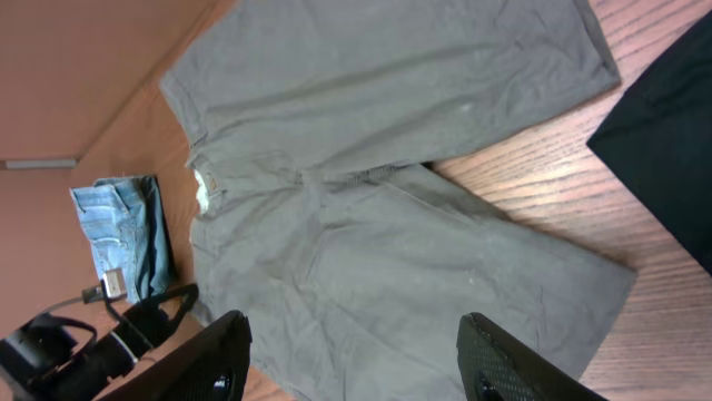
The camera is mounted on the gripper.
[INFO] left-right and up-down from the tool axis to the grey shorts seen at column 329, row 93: left by 1.1 inches and up by 0.5 inches
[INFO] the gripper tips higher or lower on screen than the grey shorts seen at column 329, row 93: lower
